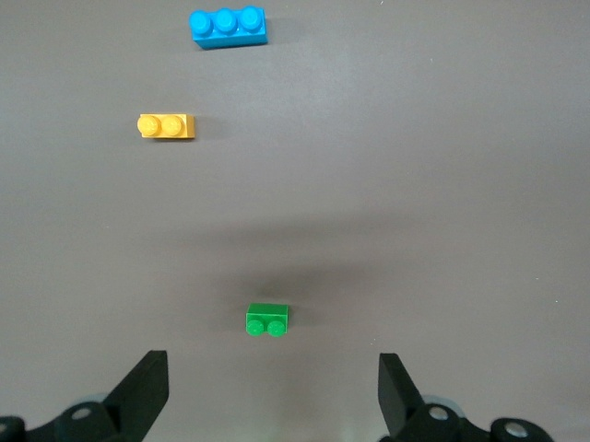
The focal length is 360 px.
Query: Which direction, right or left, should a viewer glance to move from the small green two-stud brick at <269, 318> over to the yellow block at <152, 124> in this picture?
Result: left
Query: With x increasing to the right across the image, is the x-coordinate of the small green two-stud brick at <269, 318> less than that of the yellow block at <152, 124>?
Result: no
